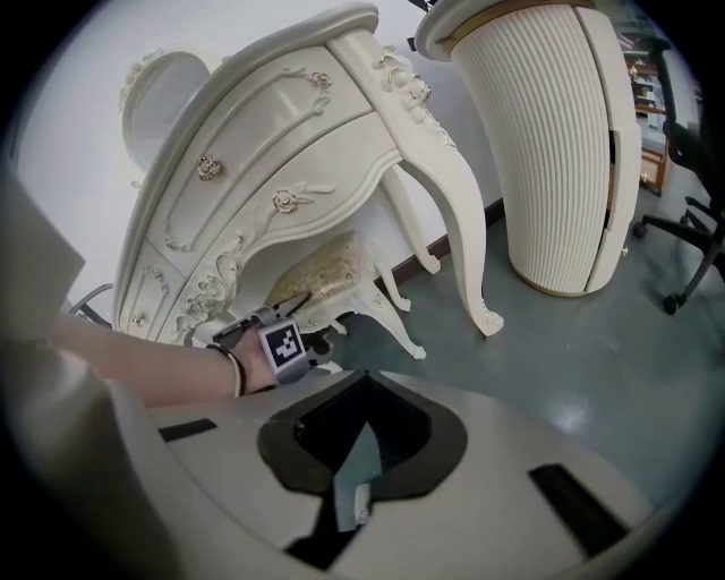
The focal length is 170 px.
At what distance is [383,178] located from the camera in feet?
1.623

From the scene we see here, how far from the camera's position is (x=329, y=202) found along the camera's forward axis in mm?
196

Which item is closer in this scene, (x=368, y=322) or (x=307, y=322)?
(x=307, y=322)

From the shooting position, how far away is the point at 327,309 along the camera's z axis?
0.368 meters

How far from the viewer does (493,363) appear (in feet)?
1.411

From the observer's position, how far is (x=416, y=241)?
0.648 meters

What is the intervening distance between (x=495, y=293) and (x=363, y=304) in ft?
1.708

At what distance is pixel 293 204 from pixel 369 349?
2.145 ft

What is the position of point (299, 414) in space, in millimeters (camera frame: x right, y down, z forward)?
(-26, 50, 57)

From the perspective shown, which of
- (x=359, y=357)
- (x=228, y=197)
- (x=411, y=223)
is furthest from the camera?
(x=359, y=357)

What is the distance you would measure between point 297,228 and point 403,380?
21.1cm

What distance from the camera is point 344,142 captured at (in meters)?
0.165

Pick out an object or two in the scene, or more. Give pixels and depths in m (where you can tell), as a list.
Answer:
- ornate white dressing table (261, 146): 0.145 m
- office chair (690, 228)
- fluted white round cabinet (554, 146)
- stool (327, 273): 0.360 m

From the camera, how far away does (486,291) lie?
570 millimetres

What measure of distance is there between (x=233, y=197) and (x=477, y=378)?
0.694 meters

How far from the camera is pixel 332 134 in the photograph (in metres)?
0.155

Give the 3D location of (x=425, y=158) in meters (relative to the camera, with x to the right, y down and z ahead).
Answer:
(0.082, -0.180, 0.195)

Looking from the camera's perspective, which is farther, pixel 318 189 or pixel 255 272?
pixel 255 272
